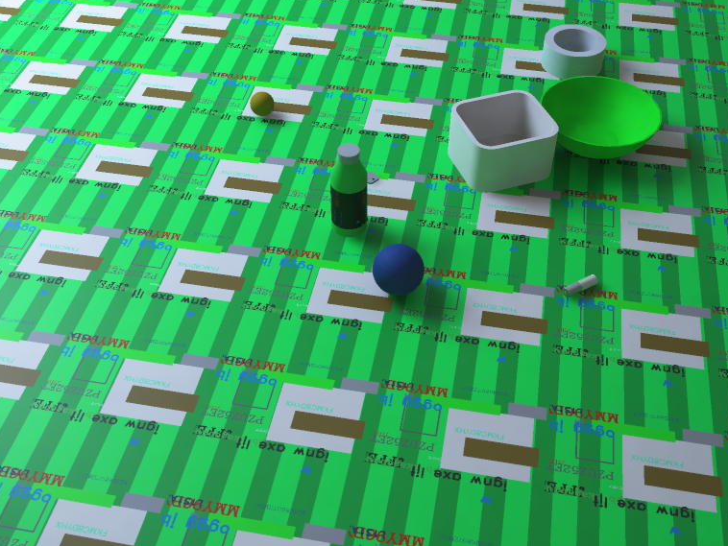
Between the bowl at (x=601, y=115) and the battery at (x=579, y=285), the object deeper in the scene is the bowl.
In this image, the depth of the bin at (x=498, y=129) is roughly 1.50 m.
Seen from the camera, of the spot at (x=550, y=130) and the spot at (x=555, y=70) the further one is the spot at (x=555, y=70).
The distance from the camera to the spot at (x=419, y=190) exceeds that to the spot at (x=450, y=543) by 0.41 m.
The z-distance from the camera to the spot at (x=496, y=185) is 1.41 m.
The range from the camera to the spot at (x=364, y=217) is 1.34 m.
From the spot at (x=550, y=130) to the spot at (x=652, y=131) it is 0.17 m.
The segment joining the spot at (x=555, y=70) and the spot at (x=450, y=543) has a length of 0.93 m.
